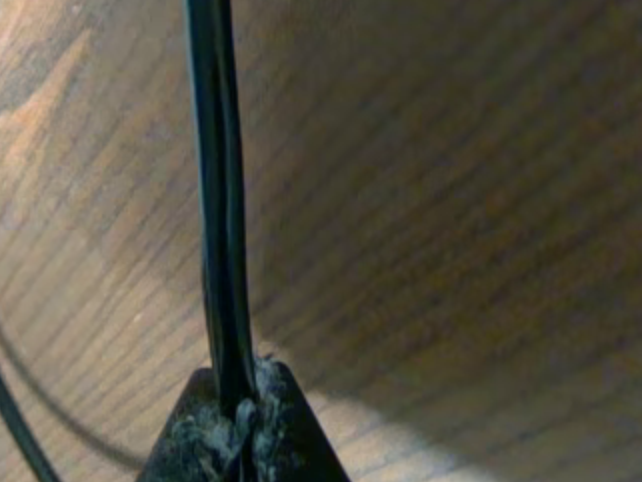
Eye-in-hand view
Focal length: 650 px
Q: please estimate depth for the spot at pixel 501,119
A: 0.083 metres
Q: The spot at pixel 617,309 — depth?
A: 0.083 metres
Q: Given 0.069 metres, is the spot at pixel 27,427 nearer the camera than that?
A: no
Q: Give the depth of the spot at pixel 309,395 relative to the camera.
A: 0.111 metres
